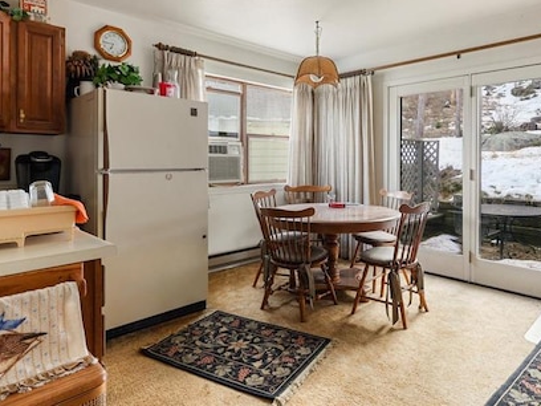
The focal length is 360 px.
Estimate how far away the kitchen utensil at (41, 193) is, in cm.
137.5
